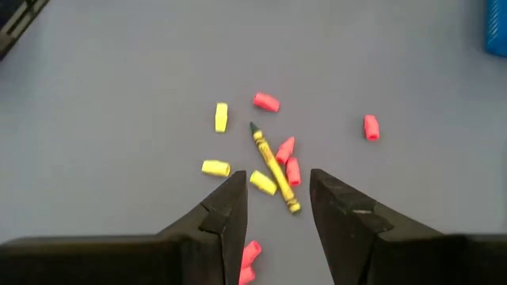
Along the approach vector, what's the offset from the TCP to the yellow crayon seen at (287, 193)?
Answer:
96 mm
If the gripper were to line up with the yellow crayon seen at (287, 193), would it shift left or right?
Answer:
Right
